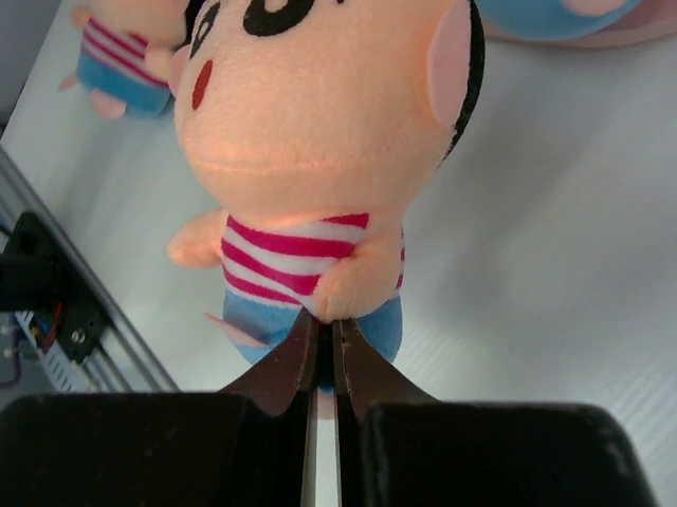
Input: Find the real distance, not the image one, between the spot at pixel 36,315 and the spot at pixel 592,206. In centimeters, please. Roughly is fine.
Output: 55 centimeters.
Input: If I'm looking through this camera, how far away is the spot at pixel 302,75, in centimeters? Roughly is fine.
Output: 9 centimeters.
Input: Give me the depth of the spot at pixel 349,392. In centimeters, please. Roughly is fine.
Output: 7 centimeters.
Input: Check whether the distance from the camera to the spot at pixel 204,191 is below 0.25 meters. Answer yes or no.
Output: No.
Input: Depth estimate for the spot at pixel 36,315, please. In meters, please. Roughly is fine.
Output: 0.46 meters.
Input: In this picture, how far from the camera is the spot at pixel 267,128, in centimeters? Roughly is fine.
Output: 10 centimeters.
